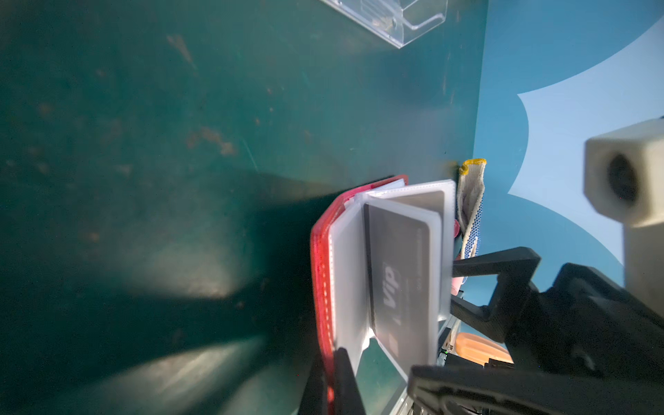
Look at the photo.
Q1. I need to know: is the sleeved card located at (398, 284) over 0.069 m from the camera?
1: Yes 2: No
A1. 1

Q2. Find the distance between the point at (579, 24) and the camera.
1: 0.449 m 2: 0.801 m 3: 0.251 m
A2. 1

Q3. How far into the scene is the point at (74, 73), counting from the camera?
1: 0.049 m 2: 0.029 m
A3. 1

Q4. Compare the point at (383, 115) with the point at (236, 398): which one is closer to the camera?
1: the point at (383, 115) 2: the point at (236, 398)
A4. 2

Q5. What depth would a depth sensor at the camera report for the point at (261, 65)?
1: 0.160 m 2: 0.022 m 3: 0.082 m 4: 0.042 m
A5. 3

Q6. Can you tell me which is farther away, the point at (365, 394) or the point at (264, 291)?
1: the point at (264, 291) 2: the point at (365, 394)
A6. 2

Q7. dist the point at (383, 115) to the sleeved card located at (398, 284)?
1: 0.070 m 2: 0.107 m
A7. 2

